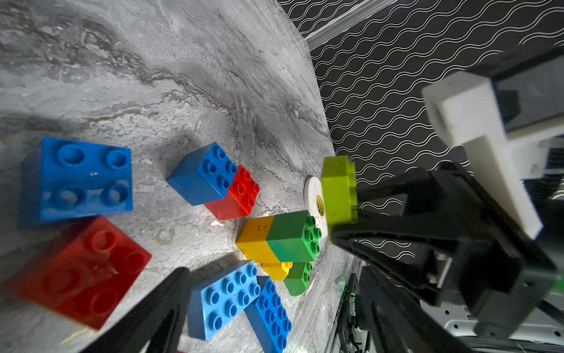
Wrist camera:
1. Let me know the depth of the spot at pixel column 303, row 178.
40.9 cm.
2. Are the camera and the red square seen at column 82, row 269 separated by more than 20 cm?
No.
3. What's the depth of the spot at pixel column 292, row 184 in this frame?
35.8 cm.
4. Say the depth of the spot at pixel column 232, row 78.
26.9 cm.
